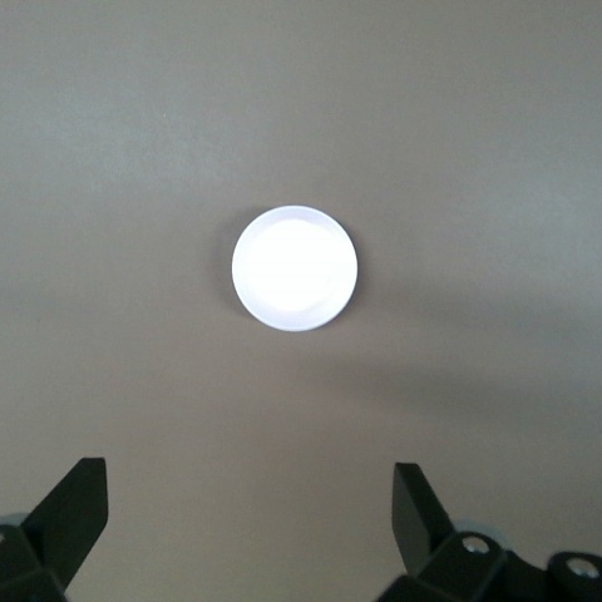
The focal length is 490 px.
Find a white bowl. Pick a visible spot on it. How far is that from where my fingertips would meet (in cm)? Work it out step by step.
Where the fingertips would meet: at (250, 490), depth ≈ 16.4 cm
White bowl: at (294, 269), depth ≈ 50.5 cm
Forward = object depth - fingertip depth = 50.5 - 16.4 = 34.1 cm
Right of the fingertips ≈ 2.4 cm
Down from the fingertips ≈ -10.1 cm
Total distance = √(forward² + right² + down²) = √(34.1² + 2.4² + (-10.1)²) = 35.6 cm
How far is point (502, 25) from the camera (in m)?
0.464
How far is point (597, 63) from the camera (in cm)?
46.7
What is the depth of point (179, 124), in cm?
48.9
